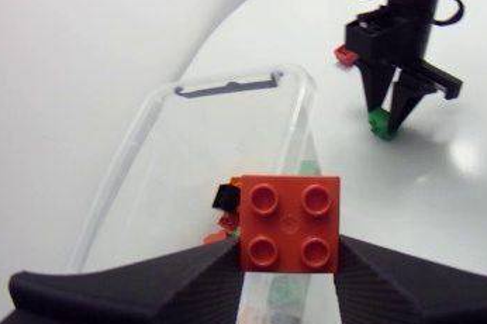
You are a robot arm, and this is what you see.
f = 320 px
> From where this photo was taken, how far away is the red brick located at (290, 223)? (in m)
about 0.100 meters
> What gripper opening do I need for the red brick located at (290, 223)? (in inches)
about 1.2 inches
